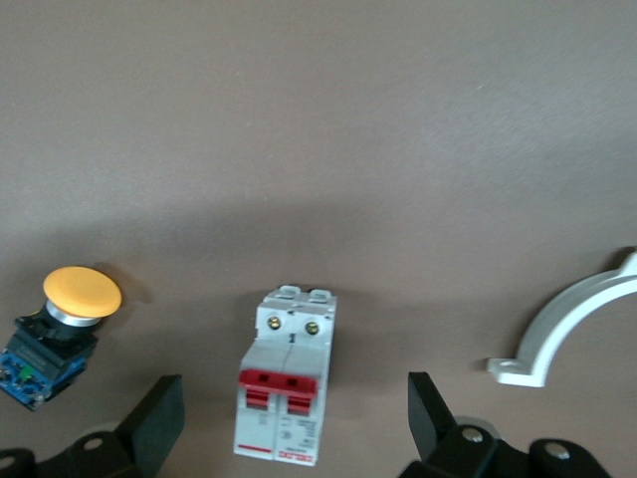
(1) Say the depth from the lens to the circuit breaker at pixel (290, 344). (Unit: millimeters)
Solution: 181 mm
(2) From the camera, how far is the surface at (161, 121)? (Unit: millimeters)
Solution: 216 mm
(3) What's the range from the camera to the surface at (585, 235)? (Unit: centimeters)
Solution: 20.1 cm
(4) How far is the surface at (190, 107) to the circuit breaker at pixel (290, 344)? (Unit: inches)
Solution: 5.5 in
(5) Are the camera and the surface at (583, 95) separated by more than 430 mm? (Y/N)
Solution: N
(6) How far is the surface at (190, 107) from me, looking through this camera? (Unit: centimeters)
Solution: 21.3 cm
